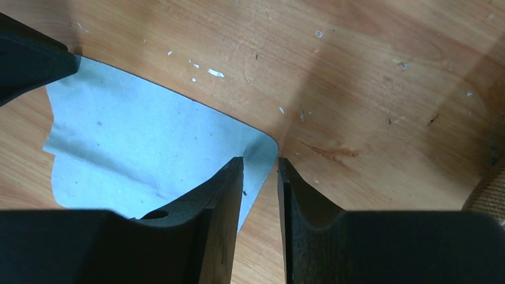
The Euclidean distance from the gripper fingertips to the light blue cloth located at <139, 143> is 78 mm.
